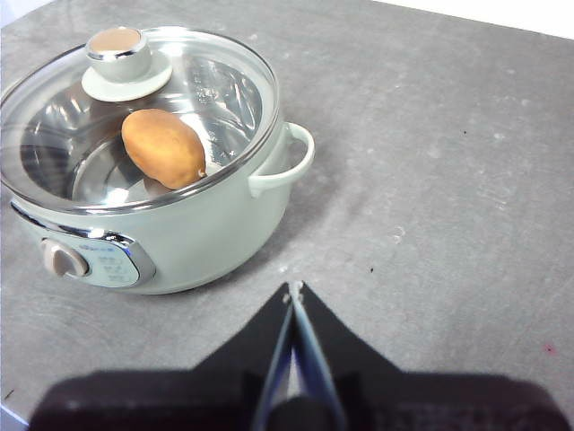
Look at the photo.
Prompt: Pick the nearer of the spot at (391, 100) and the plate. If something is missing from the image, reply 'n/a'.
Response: n/a

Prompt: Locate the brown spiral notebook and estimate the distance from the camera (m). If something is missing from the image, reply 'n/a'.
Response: n/a

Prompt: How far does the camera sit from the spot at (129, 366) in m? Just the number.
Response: 0.345

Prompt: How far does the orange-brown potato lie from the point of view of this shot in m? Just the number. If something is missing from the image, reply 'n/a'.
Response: 0.361

